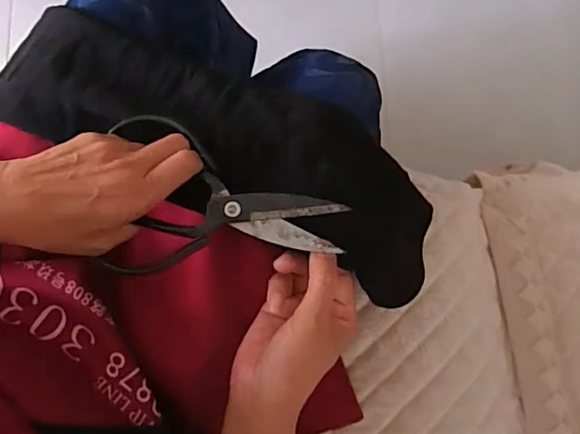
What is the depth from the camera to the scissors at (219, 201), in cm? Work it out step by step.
Opposite edges: (110, 131), (341, 251)
Actual size across the line of sight ≈ 20.0 cm
Size in pixels = √((341 - 110)² + (251 - 131)²) = 260 px
Focal length ≈ 500 px
Distance = focal length · actual size / size in pixels = 500 · 20.0 / 260 = 38.5 cm
